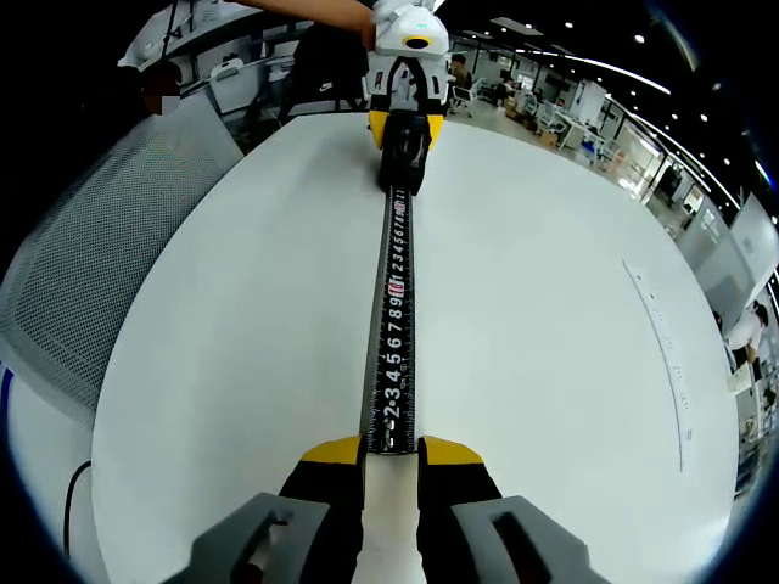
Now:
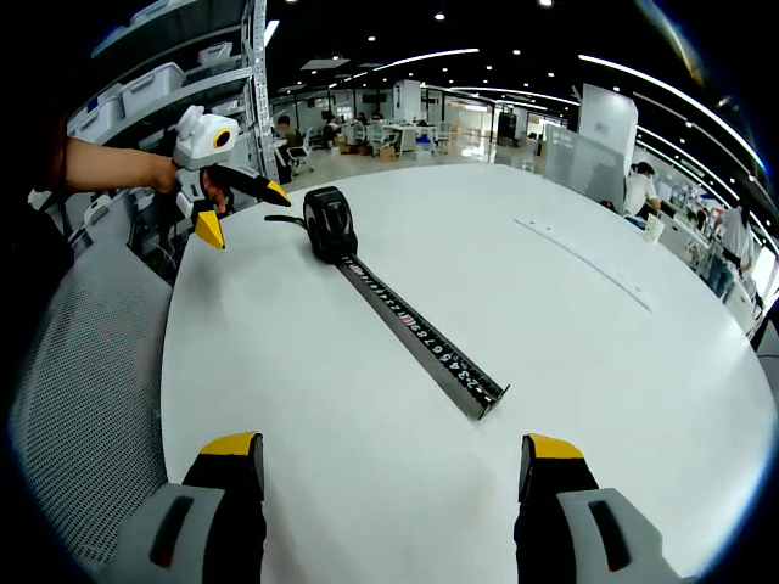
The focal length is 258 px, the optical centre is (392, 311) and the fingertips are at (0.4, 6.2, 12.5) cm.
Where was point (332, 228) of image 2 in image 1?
[398, 153]
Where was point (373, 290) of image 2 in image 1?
[393, 235]
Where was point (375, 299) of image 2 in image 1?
[386, 245]
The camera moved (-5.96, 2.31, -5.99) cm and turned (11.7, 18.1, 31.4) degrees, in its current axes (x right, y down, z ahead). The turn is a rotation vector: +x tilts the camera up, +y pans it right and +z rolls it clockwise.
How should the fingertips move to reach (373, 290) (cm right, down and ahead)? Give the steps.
Match in image 1: (393, 235)
Lens distortion: small
Corrected for the turn = (393, 235) rotated by (-11.7, -18.1, -31.4) degrees = (286, 318)
Disparity in x = 286 - 373 = -87 px
Pixels from centre = 286 - 392 = -106 px
Depth = (focal length · move right - pixels from centre · move ahead) / disparity = (258 · (-5.96) - (-106) · (-5.99)) / (-87) = (-1537.68 - 634.94) / (-87) = -2172.62 / (-87) = 25.0 cm
Right of the camera = (x - centre x) · depth / focal length = (373 - 392) · 25.0 / 258 = -1.8 cm
Down from the camera = (y - centre y) · depth / focal length = (290 - 311) · 25.0 / 258 = -2.0 cm
From the fingertips = (right, down, depth) - fingertips = (-1.8, -2.0, 25.0) - (0.4, 6.2, 12.5) = (-2.2, -8.2, 12.5) cm
Between the fingers? no
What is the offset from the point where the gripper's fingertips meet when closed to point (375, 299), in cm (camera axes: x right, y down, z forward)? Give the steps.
Match in image 1: (386, 245)
Lens distortion: small
Corrected for the turn = (386, 245) rotated by (-11.7, -18.1, -31.4) degrees = (285, 330)
Disparity in x = 285 - 375 = -90 px
Pixels from centre = 285 - 392 = -107 px
Depth = (focal length · move right - pixels from centre · move ahead) / disparity = (258 · (-5.96) - (-107) · (-5.99)) / (-90) = (-1537.68 - 640.93) / (-90) = -2178.61 / (-90) = 24.2 cm
Right of the camera = (x - centre x) · depth / focal length = (375 - 392) · 24.2 / 258 = -1.6 cm
Down from the camera = (y - centre y) · depth / focal length = (299 - 311) · 24.2 / 258 = -1.1 cm
From the fingertips = (right, down, depth) - fingertips = (-1.6, -1.1, 24.2) - (0.4, 6.2, 12.5) = (-2.0, -7.3, 11.7) cm
Between the fingers? no
